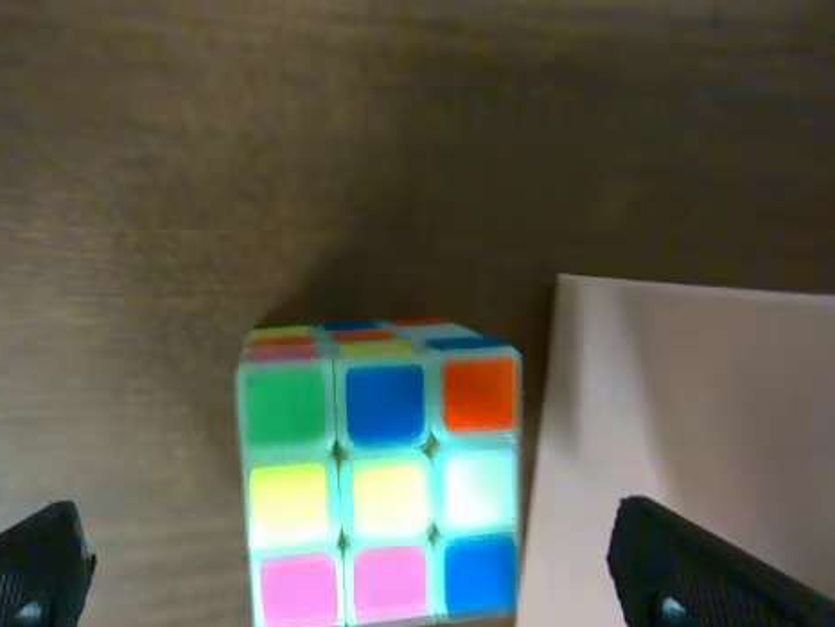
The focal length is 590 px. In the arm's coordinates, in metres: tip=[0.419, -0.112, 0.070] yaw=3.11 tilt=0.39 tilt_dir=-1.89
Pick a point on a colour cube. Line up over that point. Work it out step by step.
Colour cube: pixel (379, 401)
Where the gripper would land: (339, 485)
Gap right in the image: about 0.007 m
Gap up in the image: about 0.017 m
Image right, in the arm's axes = (cos(yaw), sin(yaw)) = (cos(3.11), sin(3.11)) = (-1.000, 0.032)
Image up, in the arm's axes = (-sin(yaw), cos(yaw)) = (-0.032, -1.000)
Move = gap right * image right + gap up * image up = 0.007 * (-1.000, 0.032) + 0.017 * (-0.032, -1.000) = (-0.008, -0.017) m
Goal = tip + move = (0.419, -0.112) + (-0.008, -0.017) = (0.411, -0.129) m
Distance to move = sqrt((-0.008)^2 + (-0.017)^2) = 0.019 m
Lined up before the move (within 0.02 m)? 0.019 < 0.02, so yes
